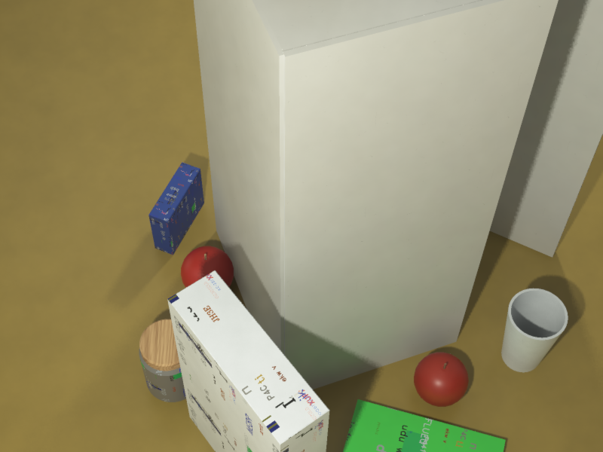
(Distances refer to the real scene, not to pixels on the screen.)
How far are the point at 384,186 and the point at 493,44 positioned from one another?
16.8 cm

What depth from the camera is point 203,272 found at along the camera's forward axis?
1205 mm

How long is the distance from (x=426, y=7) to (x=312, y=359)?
49.5 cm

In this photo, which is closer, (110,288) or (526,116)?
(526,116)

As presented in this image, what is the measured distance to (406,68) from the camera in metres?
0.766

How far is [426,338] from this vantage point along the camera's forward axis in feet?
3.876

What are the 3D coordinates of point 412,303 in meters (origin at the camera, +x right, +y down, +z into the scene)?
(0.121, 0.084, 1.093)

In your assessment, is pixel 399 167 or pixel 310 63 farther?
pixel 399 167

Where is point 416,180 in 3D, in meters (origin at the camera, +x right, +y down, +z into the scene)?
(0.103, -0.041, 0.898)

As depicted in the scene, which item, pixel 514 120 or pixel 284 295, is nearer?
pixel 514 120

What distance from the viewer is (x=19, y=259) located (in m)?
1.279

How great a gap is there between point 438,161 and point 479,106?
6.8cm

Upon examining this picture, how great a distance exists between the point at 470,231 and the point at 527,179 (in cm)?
22.2

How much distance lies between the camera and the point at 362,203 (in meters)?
0.897

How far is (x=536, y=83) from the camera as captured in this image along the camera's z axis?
1.077 metres

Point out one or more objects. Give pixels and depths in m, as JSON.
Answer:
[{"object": "jar", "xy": [161, 361], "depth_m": 1.094}, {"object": "cup", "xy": [535, 322], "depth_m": 1.188}]

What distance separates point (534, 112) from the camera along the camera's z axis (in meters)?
1.111

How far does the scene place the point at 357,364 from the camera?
1.170 m
